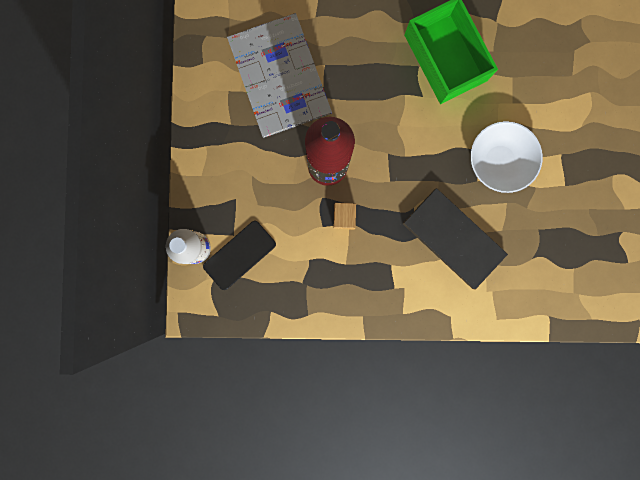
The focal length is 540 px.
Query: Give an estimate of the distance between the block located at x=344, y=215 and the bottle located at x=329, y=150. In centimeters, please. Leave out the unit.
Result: 24.7
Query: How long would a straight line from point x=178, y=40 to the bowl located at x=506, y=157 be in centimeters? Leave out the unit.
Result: 76.6
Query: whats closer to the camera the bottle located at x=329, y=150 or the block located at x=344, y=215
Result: bottle
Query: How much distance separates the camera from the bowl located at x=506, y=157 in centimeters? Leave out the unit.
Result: 117.6
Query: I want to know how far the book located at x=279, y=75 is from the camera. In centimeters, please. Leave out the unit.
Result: 117.5
